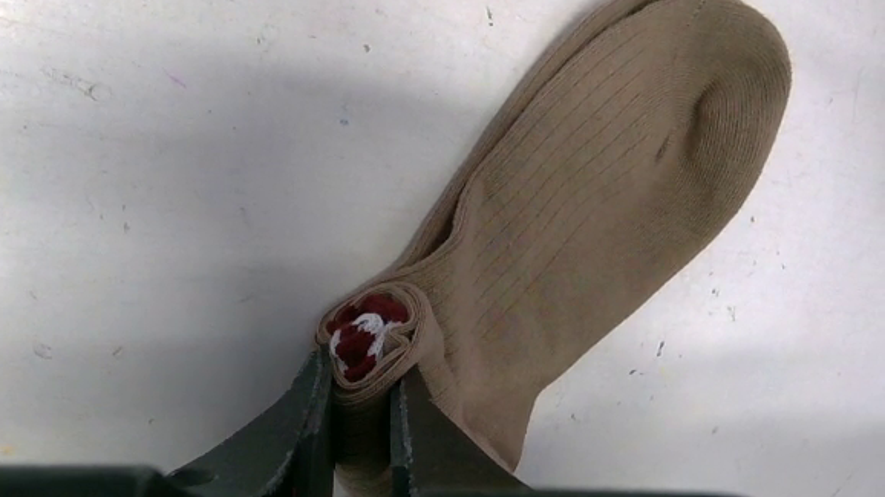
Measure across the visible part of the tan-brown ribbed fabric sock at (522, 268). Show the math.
Actual size ≈ 17.7 cm
Endpoints: (341, 479), (748, 7)
Apparent size = √((748 − 341)² + (479 − 7)²) = 623 px
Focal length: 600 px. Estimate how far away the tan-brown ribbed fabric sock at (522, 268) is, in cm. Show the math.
Distance = focal length × actual size ÷ apparent size = 600 × 17.7 ÷ 623 = 17.0 cm
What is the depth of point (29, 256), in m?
0.118
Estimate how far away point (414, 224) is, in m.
0.159
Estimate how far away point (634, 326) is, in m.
0.220
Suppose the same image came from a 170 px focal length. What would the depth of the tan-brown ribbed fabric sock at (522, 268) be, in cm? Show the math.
Distance = focal length × actual size ÷ apparent size = 170 × 17.7 ÷ 623 = 4.8 cm
